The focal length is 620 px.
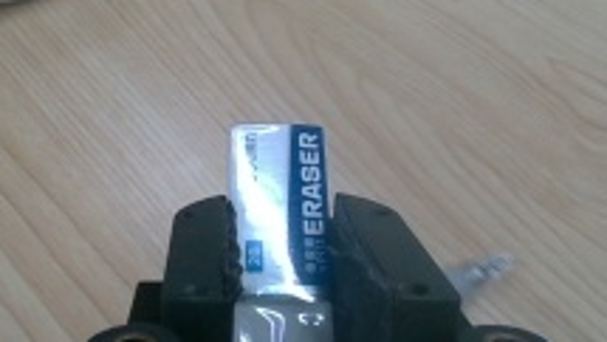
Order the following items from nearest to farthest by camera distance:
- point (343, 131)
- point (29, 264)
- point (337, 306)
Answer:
point (337, 306) → point (29, 264) → point (343, 131)

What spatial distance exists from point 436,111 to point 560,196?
0.146 feet

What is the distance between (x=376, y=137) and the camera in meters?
0.198

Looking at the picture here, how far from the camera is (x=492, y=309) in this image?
17.0 cm

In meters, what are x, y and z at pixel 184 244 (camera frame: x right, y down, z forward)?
(-0.017, 0.010, 0.085)

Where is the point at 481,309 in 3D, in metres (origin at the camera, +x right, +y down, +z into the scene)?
(0.047, 0.037, 0.170)

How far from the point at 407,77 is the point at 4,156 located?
0.445 ft

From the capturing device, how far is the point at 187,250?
83mm

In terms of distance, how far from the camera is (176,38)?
0.718 ft

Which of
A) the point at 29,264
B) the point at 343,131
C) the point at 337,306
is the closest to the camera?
the point at 337,306

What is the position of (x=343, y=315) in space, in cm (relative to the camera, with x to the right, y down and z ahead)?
(0.5, 2.1, 8.9)

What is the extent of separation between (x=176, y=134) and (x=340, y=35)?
6.8 cm

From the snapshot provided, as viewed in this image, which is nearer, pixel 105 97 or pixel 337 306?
pixel 337 306

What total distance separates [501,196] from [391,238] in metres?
0.108

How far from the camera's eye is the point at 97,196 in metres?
0.185

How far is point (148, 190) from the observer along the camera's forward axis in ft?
0.611

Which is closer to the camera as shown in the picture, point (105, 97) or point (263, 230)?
point (263, 230)

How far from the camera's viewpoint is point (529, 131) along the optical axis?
20.0 cm

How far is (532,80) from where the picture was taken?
211 mm

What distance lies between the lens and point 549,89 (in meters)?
0.209

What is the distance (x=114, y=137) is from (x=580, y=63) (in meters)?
0.154

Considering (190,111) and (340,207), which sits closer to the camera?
(340,207)
